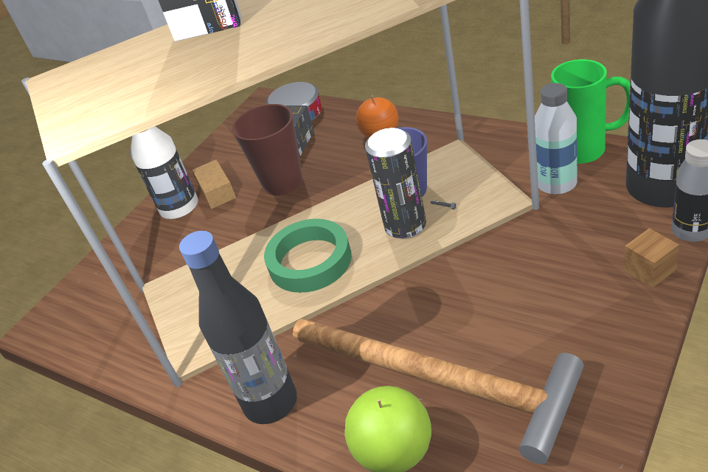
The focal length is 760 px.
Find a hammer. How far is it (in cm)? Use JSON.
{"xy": [465, 380], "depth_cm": 74.2}
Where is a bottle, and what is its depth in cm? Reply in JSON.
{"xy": [163, 173], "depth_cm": 102.2}
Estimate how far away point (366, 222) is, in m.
0.97
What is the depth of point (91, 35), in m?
3.02
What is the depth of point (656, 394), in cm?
71.5
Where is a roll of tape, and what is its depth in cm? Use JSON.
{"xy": [316, 273], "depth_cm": 88.4}
